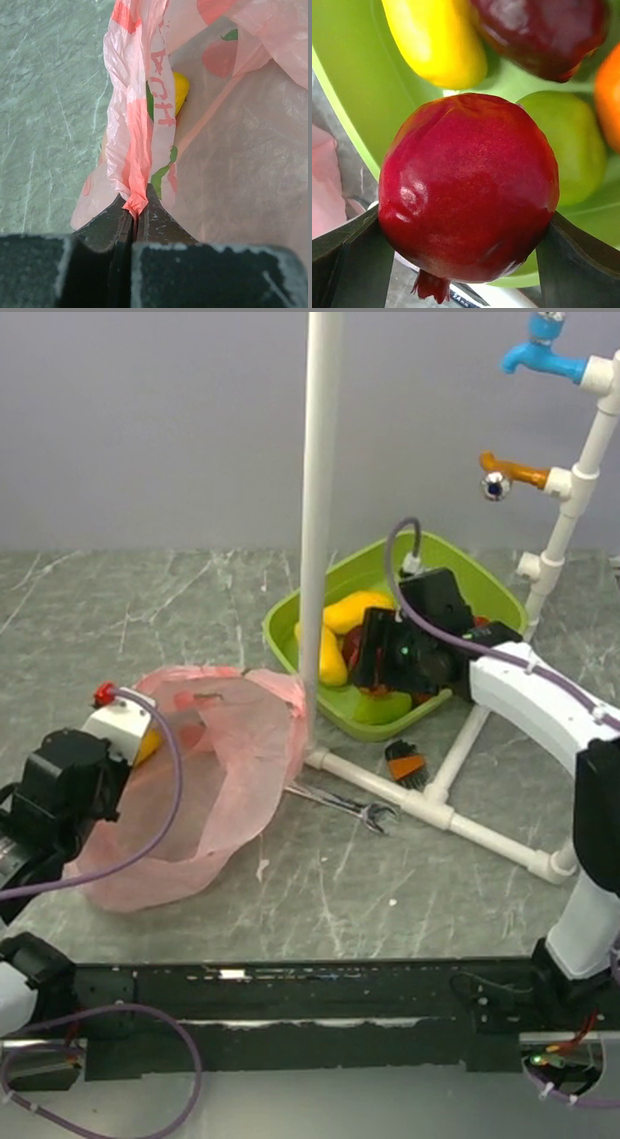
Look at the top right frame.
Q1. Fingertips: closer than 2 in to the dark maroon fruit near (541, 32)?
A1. no

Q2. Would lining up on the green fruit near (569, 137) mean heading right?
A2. yes

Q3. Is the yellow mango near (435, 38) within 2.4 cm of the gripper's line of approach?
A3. no

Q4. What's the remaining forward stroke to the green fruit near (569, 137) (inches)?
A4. about 1.5 in

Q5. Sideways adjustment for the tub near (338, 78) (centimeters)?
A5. left: 8.8 cm

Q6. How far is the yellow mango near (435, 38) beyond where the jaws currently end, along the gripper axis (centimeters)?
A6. about 10.8 cm

